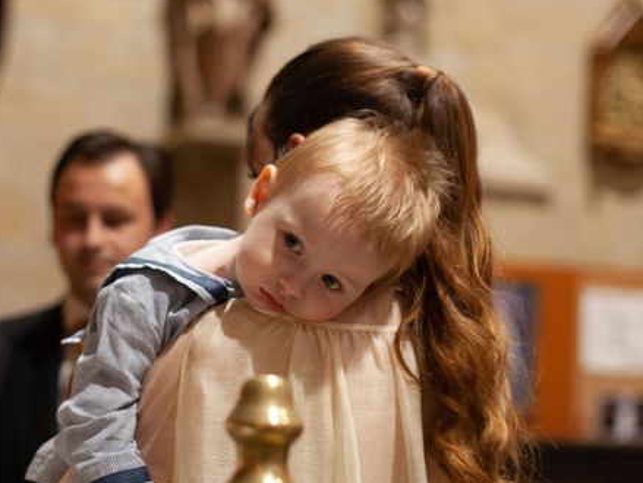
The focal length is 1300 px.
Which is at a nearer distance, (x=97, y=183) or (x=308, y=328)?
(x=308, y=328)

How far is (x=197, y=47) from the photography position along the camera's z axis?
20.2ft

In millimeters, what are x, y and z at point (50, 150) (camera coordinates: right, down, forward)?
(-1267, -428, 6069)

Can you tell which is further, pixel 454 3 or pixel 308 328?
pixel 454 3

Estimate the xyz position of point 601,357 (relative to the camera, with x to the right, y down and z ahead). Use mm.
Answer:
(1592, 663, 7453)

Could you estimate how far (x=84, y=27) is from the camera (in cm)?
616

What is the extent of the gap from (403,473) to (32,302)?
457 centimetres

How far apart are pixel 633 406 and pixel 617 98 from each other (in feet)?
5.91

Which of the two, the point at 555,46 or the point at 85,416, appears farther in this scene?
the point at 555,46

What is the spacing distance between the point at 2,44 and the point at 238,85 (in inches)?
43.2

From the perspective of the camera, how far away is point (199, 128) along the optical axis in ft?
19.8

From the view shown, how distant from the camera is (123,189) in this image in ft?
10.6

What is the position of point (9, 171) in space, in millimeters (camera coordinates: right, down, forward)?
(-1437, -321, 5975)

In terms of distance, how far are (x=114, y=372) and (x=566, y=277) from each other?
5905 millimetres

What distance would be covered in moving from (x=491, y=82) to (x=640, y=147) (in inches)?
42.7

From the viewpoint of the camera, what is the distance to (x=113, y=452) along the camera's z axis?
5.21 ft

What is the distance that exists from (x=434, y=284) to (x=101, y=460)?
0.52m

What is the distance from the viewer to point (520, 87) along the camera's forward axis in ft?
24.5

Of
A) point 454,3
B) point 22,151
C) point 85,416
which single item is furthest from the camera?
point 454,3

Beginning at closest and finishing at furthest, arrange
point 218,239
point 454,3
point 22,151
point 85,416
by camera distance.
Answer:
point 85,416 → point 218,239 → point 22,151 → point 454,3

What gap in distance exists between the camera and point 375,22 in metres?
6.96

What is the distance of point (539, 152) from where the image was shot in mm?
7500

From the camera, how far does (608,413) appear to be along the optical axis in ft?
24.3
